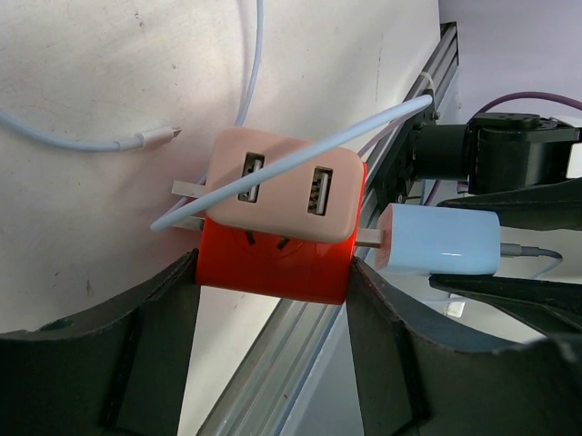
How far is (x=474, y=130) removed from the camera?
0.357m

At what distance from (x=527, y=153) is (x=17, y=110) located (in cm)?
36.8

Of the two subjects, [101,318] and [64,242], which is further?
[64,242]

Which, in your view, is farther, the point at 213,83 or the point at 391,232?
the point at 213,83

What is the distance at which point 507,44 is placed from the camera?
554 millimetres

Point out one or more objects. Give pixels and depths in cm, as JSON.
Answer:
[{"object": "red socket cube", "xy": [273, 265], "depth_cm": 13.3}, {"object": "pink USB charger", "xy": [284, 184], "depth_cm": 11.0}, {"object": "plug", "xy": [438, 241], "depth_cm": 13.9}]

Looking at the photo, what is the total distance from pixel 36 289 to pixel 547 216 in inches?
7.80

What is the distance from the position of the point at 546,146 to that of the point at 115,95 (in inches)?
13.69

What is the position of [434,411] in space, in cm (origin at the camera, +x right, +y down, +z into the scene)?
(2.6, 3.4, 6.3)

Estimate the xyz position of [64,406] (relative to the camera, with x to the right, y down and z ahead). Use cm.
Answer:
(-3.9, 3.2, 6.0)

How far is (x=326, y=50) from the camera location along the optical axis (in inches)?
10.19

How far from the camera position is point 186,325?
122 millimetres

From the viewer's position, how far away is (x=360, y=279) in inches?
4.66

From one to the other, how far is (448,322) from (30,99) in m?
0.140

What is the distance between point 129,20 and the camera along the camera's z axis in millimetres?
138

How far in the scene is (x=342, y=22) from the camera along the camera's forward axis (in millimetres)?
273

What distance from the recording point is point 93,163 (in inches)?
5.23

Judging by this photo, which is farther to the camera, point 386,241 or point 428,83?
point 428,83
